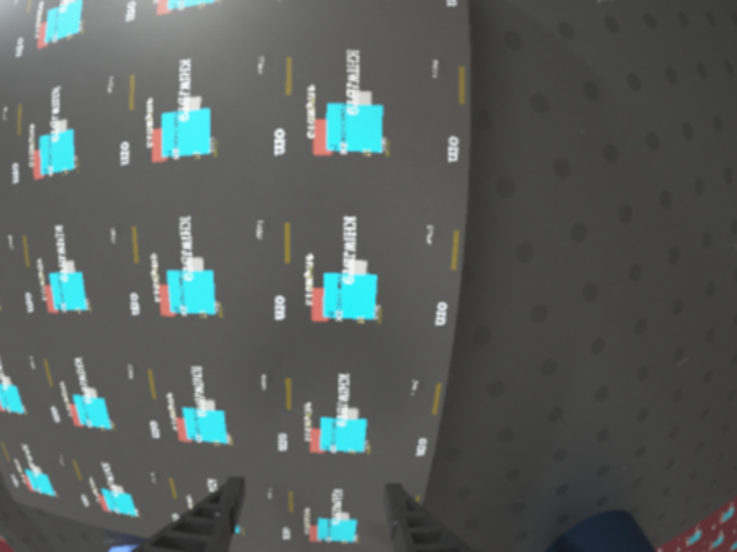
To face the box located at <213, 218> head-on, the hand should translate 31 mm left and 83 mm up.
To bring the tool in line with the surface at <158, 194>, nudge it left.
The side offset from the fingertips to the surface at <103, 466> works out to 93 mm left.
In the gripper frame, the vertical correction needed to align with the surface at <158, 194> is 92 mm up.
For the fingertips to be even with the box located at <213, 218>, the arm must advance 17 mm.
